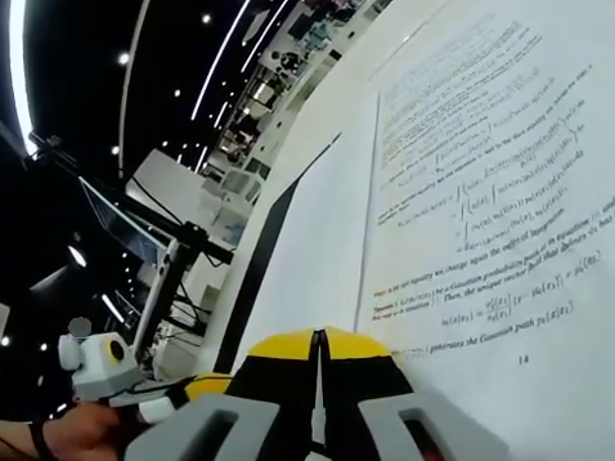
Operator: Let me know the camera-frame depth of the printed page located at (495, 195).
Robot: 0.08 m.
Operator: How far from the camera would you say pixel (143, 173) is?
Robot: 4.16 m.
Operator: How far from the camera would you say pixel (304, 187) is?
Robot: 0.35 m.
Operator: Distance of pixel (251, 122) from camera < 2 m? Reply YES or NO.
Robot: NO.
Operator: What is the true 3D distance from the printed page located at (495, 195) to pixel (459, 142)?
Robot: 0.04 m.
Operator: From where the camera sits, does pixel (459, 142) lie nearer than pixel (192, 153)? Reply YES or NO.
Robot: YES.
